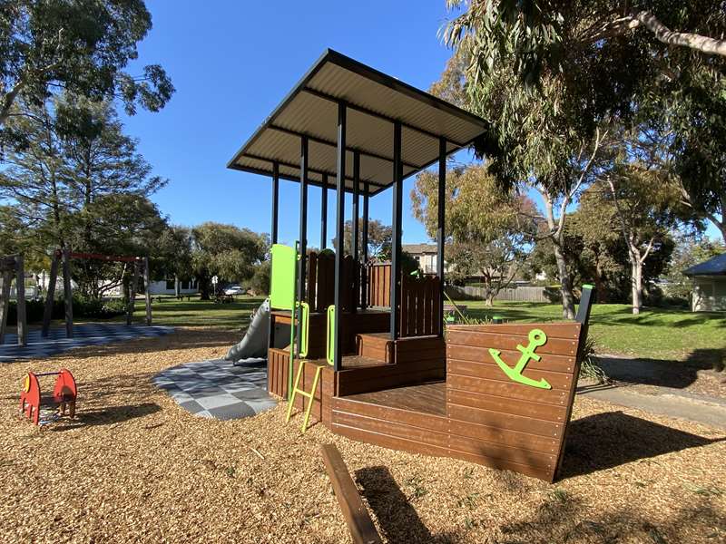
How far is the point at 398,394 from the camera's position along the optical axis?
420cm

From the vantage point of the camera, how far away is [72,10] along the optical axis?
34.5ft

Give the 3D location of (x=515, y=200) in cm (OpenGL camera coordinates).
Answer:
(598, 279, -1532)

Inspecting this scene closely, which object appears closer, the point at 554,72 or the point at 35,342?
the point at 554,72

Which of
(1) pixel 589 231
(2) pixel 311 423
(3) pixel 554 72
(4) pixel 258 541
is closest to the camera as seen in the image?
(4) pixel 258 541

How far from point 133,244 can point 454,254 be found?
24.8 metres

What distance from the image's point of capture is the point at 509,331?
303cm

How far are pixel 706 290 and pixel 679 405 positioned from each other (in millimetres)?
25239

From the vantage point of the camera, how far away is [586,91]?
21.4 ft

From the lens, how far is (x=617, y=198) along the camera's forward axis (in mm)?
17422

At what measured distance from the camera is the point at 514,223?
16766mm

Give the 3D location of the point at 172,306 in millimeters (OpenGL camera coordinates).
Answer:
(-12628, -2321, -26000)

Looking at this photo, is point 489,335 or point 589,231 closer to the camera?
point 489,335

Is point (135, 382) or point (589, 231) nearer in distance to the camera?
point (135, 382)

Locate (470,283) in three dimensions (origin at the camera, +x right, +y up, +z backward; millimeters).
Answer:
(13565, -1431, -49375)

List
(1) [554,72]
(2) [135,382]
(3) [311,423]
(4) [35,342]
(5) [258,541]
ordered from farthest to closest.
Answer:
(4) [35,342]
(2) [135,382]
(1) [554,72]
(3) [311,423]
(5) [258,541]

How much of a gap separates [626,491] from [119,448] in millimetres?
4273

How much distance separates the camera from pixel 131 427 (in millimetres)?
4188

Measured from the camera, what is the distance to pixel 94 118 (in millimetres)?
19234

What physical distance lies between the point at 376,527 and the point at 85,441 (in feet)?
10.1

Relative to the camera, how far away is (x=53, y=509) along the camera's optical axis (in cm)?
262

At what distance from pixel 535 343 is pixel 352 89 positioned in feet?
9.94

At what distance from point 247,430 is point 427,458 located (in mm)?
1923
